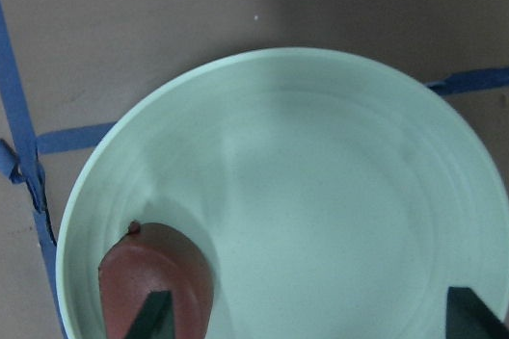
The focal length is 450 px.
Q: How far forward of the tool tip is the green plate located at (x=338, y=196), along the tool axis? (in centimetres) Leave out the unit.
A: 5.5
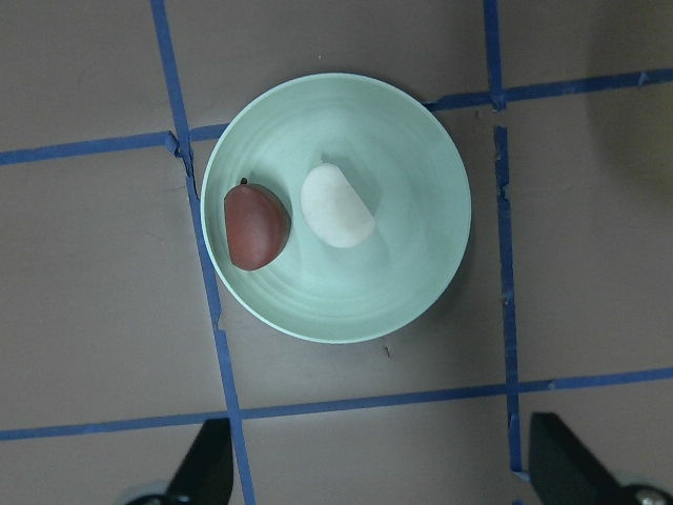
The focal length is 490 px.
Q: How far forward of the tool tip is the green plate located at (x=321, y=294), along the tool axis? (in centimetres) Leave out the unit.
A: 23.7
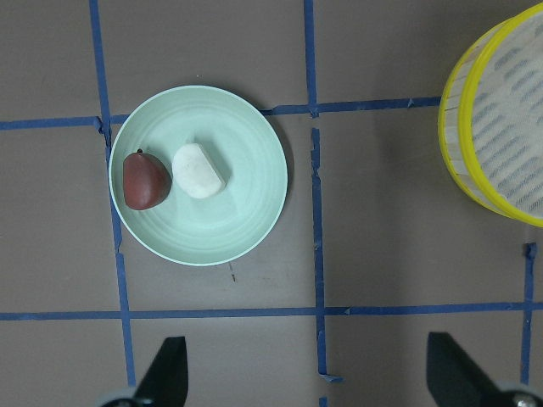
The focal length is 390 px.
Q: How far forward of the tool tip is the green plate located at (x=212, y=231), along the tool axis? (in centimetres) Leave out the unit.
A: 30.5
